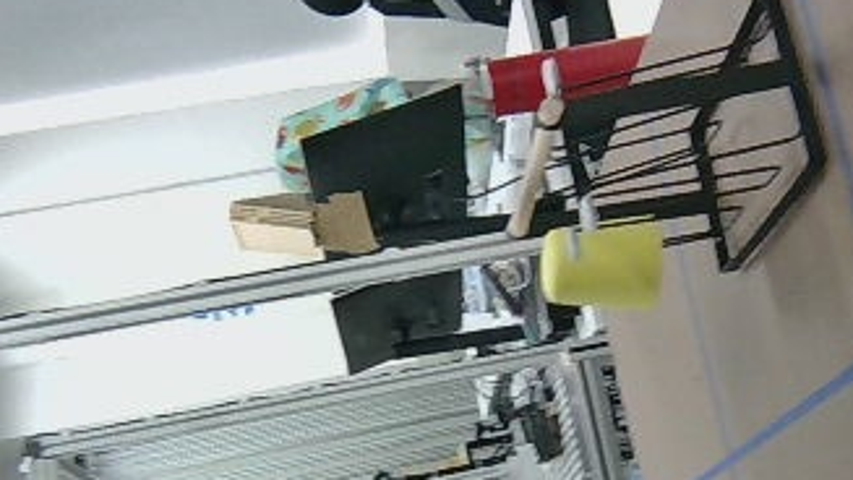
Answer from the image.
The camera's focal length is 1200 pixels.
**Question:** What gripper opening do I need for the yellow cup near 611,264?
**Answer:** I'd put it at 2.4 inches.

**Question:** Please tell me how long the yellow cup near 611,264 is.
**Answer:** Around 3.6 inches, longest side.

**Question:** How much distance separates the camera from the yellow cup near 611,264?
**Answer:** It's roughly 36.1 inches from the lens.

